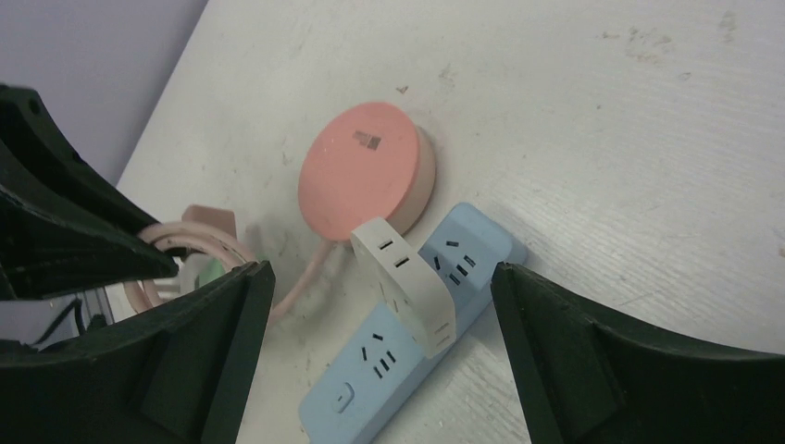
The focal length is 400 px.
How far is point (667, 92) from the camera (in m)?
0.197
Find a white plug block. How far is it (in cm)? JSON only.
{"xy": [416, 293], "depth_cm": 17.1}
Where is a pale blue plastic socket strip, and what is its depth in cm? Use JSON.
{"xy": [374, 375], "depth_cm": 22.5}
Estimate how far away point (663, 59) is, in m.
0.202
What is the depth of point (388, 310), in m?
0.226
